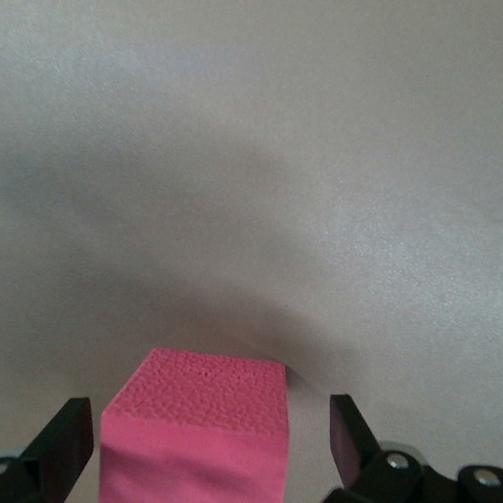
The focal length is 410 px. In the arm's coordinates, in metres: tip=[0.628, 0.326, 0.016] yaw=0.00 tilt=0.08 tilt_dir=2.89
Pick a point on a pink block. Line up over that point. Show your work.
Pink block: at (195, 430)
Spot straight below the gripper: (211, 400)
Error right in the image ≈ 0.000 m
Error up in the image ≈ 0.009 m, after correcting for the viewing angle (in raw pixels, the point is below the landing spot)
Image right, in the arm's axes = (cos(yaw), sin(yaw)) = (cos(0.00), sin(0.00)) = (1.000, 0.000)
Image up, in the arm's axes = (-sin(yaw), cos(yaw)) = (0.000, 1.000)
Move = error right × image right + error up × image up = 0.000 × (1.000, 0.000) + 0.009 × (0.000, 1.000) = (0.000, 0.009) m
Target = tip + move = (0.628, 0.326) + (0.000, 0.009) = (0.628, 0.335) m
Distance to move = √(0.000² + 0.009²) = 0.009 m
Lined up before moving (within 0.02 m)? 0.009 < 0.02, so yes
